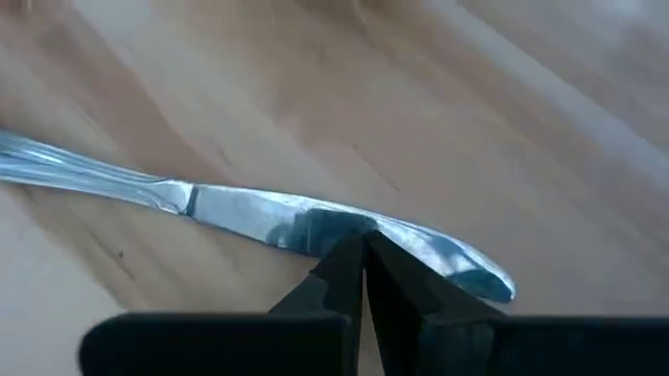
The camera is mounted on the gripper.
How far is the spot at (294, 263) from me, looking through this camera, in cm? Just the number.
11.0
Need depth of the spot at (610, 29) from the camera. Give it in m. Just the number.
0.132
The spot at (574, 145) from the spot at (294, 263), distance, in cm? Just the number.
10.5
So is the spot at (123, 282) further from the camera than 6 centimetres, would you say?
yes
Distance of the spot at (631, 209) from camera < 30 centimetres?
yes
